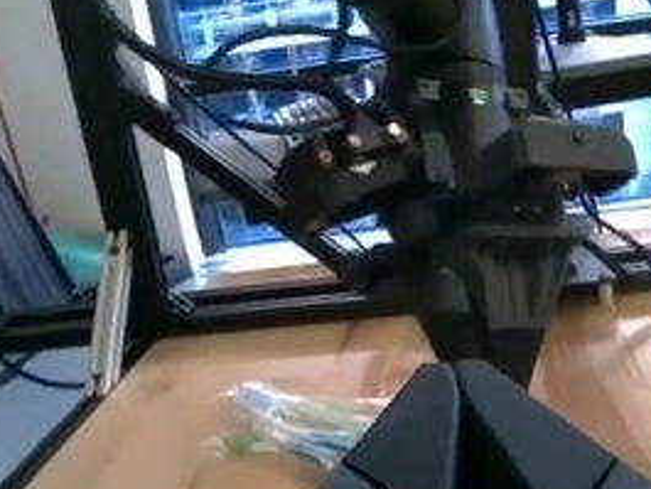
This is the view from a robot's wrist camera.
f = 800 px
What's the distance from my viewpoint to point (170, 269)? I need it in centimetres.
I'd estimate 77.2cm.
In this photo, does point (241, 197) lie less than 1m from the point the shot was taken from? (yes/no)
yes
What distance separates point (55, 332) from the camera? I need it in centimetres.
Point (55, 332) sits about 79.4cm away.
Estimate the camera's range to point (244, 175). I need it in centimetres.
I'd estimate 71.4cm.
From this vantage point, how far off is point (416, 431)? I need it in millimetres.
81mm.
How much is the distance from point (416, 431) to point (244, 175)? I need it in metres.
Approximately 0.644m.
